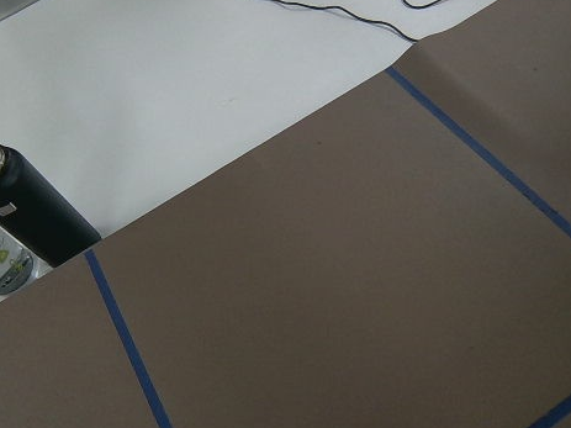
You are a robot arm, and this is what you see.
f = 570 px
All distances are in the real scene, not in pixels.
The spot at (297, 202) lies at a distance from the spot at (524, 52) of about 31.6 centimeters.
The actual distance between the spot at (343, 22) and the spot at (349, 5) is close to 4.0 centimeters.
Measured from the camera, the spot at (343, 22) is 90.2 centimeters away.
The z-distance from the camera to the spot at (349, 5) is 92.0 centimeters.
